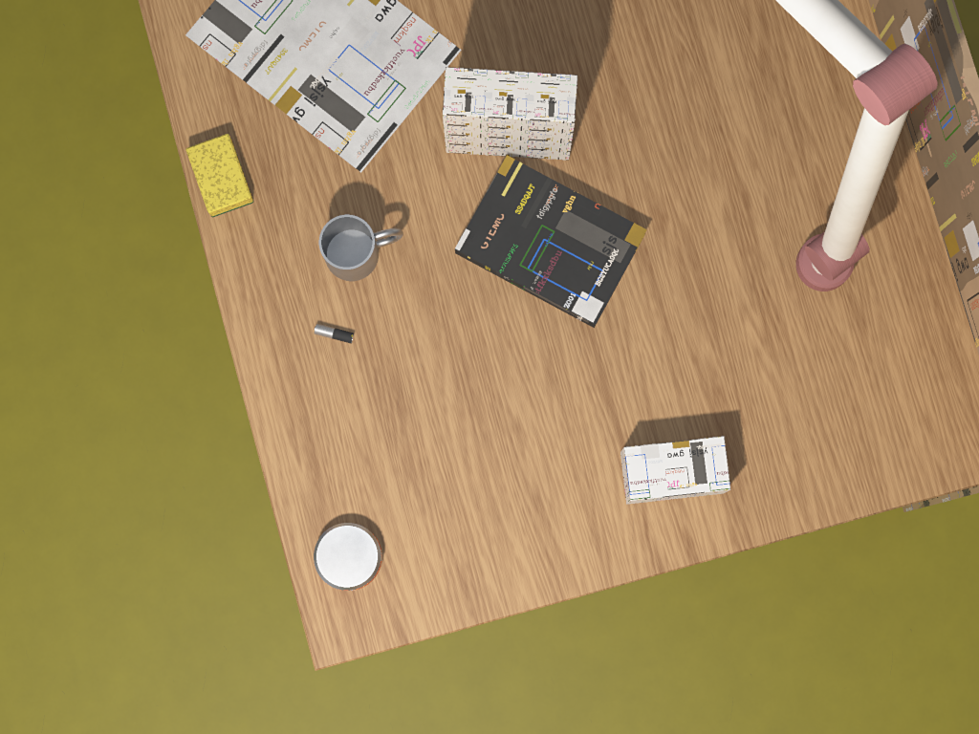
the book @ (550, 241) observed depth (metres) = 2.58
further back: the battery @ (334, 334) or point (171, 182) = point (171, 182)
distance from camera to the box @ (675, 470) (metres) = 2.49
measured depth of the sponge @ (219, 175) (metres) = 2.59
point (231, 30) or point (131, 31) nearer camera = point (231, 30)
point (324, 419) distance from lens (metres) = 2.58
